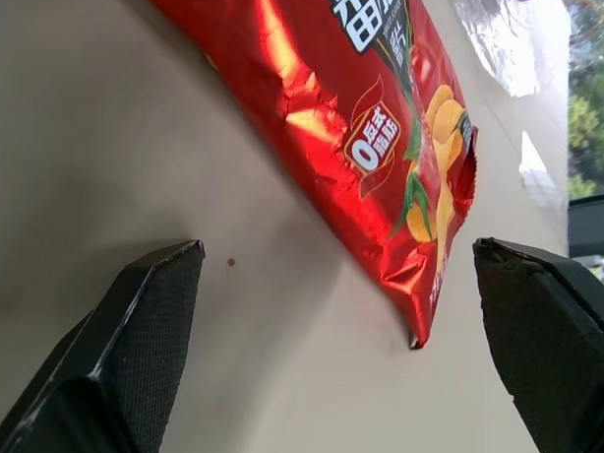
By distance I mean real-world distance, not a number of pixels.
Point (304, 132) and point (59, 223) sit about 6 cm from each other.
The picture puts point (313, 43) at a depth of 10 cm.
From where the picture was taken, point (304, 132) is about 10 cm away.
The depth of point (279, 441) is 11 cm.
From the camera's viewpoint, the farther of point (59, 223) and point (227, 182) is point (227, 182).
